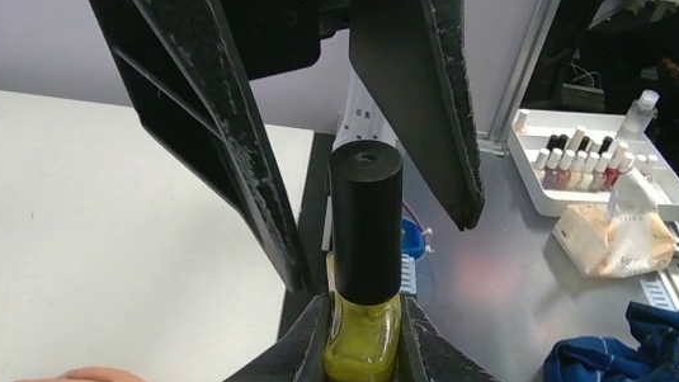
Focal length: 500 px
Operator: Determine the physical width of the black round cap seen at (x=363, y=168). Report lengths in inches.
Robot: Roughly 0.5 inches
Operator: Tell me: the small bottle seen at (x=550, y=178) or the black round cap seen at (x=363, y=168), which is nearer the camera?
Robot: The black round cap
Operator: Please, the length of the black round cap seen at (x=363, y=168) in inches?
Robot: Roughly 1.5 inches
